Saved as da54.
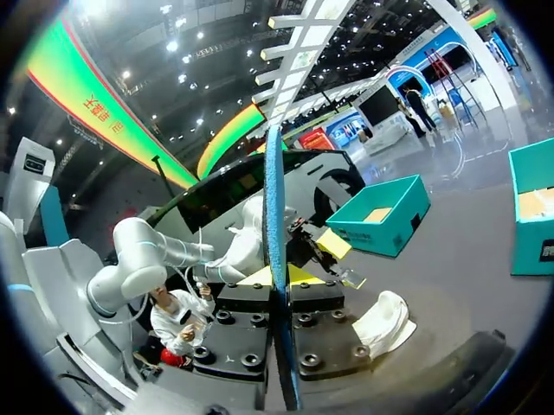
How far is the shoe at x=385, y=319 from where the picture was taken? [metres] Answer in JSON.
{"estimate_m": 0.24}
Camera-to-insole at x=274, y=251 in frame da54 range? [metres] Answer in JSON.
{"estimate_m": 0.10}
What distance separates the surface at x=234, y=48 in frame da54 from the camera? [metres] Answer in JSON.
{"estimate_m": 4.02}
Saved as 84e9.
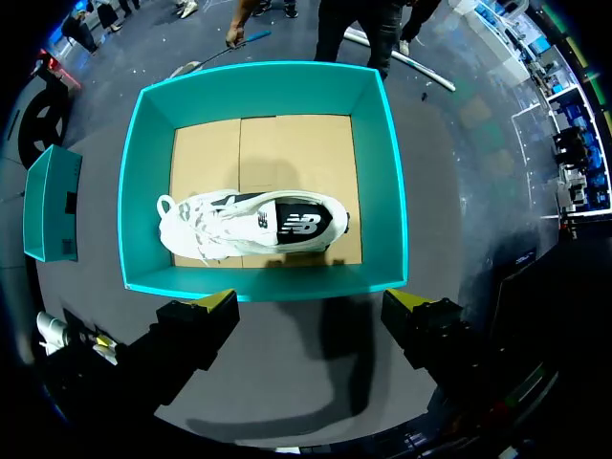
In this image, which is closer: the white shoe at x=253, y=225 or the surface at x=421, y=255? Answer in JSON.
{"estimate": "white shoe at x=253, y=225"}
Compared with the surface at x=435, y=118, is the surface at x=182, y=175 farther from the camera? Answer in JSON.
{"estimate": false}
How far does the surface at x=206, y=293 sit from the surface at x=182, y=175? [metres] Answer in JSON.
{"estimate_m": 0.24}
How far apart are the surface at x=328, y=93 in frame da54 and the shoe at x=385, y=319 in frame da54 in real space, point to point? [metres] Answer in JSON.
{"estimate_m": 9.02}
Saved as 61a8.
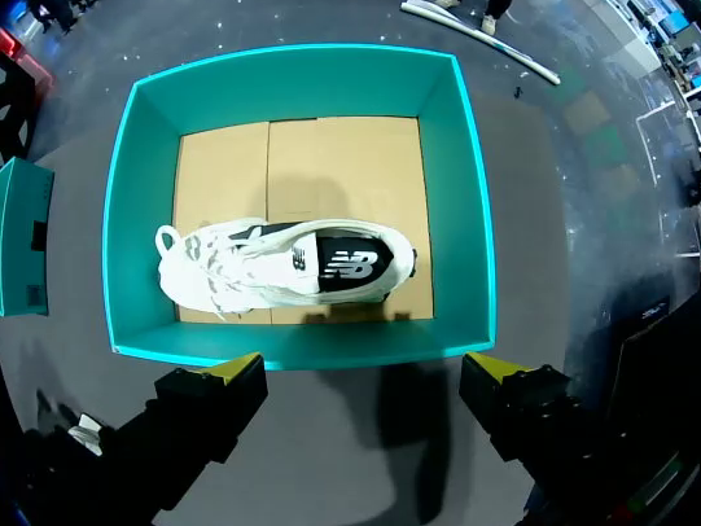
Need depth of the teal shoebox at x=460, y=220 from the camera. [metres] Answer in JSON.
{"estimate_m": 0.26}
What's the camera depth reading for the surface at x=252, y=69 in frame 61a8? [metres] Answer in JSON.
{"estimate_m": 0.23}
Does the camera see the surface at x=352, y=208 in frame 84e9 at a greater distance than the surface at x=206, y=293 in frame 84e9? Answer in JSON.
{"estimate": true}
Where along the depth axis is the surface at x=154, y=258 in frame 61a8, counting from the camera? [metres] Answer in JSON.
{"estimate_m": 0.28}
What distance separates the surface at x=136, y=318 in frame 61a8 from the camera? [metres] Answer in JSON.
{"estimate_m": 0.23}
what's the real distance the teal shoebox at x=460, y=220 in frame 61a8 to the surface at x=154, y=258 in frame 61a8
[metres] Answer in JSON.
{"estimate_m": 0.36}
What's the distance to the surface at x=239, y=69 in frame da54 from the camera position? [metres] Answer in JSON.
{"estimate_m": 4.86}
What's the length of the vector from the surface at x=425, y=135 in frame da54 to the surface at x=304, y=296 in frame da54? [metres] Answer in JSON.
{"estimate_m": 5.95}
